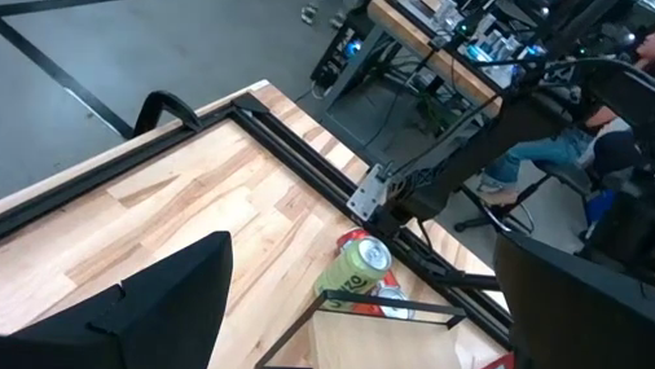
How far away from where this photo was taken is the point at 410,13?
83.87 inches

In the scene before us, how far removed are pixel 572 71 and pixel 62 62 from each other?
1846 mm

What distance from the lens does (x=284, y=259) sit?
2.166ft

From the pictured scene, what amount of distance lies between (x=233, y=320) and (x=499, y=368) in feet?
1.054

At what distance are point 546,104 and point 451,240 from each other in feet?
1.735

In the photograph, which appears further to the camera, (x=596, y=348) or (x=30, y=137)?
(x=30, y=137)

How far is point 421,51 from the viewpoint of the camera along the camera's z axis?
2029 mm

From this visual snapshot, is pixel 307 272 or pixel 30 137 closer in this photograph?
pixel 307 272

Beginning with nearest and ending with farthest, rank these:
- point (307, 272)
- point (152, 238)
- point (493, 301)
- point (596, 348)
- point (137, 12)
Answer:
point (596, 348)
point (152, 238)
point (307, 272)
point (493, 301)
point (137, 12)

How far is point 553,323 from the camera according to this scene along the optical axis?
8.5 cm

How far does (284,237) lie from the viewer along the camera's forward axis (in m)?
0.692

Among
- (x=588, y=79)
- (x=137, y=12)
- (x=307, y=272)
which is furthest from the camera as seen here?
(x=137, y=12)

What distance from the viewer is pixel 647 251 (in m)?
0.305

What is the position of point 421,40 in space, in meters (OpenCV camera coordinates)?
(0.453, -0.694, 2.016)

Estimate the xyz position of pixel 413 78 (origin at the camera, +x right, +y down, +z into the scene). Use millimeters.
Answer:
(666, -823, 3242)

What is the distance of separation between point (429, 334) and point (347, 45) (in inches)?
97.71

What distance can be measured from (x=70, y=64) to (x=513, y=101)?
1777 millimetres

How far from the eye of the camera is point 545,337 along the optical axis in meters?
0.087

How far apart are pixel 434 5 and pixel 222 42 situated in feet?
4.119

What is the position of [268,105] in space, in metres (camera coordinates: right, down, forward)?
(-0.128, -0.172, 0.911)

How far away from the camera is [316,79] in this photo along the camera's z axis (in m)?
2.813

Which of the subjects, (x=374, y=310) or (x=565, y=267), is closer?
(x=565, y=267)

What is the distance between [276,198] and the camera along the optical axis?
742 mm
